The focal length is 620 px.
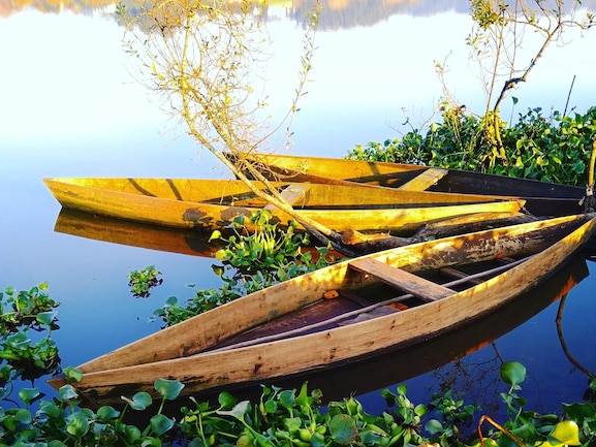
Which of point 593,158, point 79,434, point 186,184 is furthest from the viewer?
point 186,184

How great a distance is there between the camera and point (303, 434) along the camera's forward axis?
2.34 metres

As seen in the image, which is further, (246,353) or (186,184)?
(186,184)

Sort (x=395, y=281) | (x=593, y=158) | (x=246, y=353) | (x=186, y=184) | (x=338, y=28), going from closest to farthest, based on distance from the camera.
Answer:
(x=246, y=353)
(x=395, y=281)
(x=593, y=158)
(x=186, y=184)
(x=338, y=28)

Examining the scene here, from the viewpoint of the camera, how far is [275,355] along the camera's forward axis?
118 inches

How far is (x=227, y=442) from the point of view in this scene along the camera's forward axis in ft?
8.32

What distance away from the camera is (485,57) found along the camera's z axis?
242 inches

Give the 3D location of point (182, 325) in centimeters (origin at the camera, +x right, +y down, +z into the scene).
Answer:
(-58, 51, 309)

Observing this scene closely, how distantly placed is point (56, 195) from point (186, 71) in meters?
2.40

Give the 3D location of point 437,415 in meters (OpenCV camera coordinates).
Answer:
(0.67, 0.93, 2.97)

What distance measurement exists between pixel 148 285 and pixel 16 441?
209 centimetres

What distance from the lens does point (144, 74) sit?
3873mm

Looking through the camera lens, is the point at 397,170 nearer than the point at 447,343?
No

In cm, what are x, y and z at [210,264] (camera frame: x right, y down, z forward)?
(-70, 33, 495)

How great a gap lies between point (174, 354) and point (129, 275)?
183 cm

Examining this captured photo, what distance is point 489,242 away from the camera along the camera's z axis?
14.4ft

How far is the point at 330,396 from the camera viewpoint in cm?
325

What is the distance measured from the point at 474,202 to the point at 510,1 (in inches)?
520

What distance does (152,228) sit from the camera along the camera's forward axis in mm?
5447

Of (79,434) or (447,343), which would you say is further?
(447,343)

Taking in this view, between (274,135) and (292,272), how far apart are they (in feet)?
13.4

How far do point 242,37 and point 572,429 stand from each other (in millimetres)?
3043

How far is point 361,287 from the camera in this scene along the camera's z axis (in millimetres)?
3977
